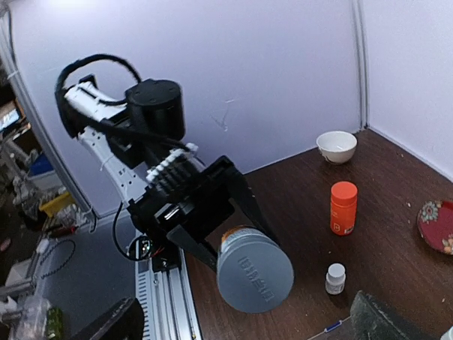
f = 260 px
> left or right of the gripper, the lid at [343, 191]?
right
> Q: lateral offset of the small white bottle at [335, 274] from the end effector's fingertips. Measure in meters. Roughly is fine.
0.15 m to the right
> What is the projected distance from the fingertips to the small white bottle at [335, 274] along the approach direction? Measure in meters. Roughly is fine.
0.22 m
